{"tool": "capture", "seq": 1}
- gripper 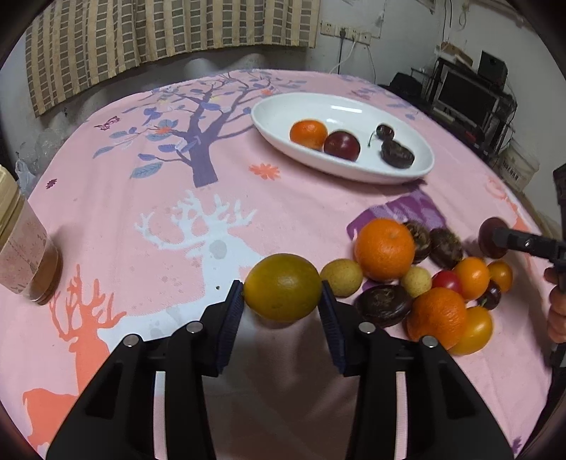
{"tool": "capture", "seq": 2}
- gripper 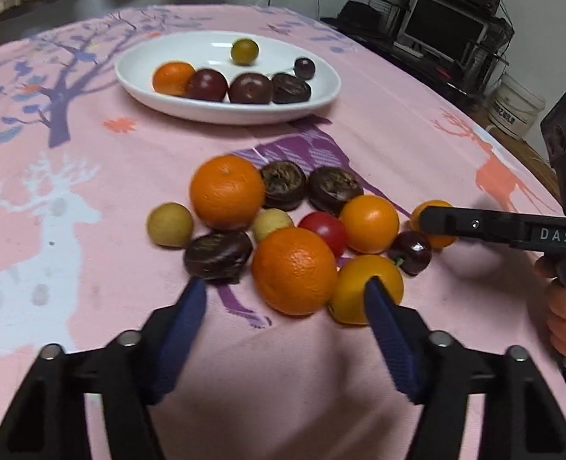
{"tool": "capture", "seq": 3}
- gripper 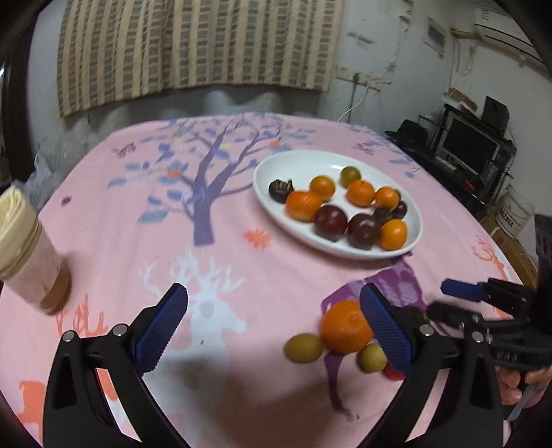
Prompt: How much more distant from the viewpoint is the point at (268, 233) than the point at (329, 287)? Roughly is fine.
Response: 2 in

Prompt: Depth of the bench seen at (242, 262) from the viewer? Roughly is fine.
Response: 8 in

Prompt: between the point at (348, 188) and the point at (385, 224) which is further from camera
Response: the point at (348, 188)

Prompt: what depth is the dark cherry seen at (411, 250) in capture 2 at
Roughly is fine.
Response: 7 in

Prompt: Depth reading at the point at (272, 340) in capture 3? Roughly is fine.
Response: 6 in

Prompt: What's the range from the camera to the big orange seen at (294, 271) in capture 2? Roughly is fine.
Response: 5 in

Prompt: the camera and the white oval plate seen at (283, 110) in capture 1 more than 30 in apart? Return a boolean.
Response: false

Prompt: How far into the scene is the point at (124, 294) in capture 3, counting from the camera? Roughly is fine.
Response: 6 in

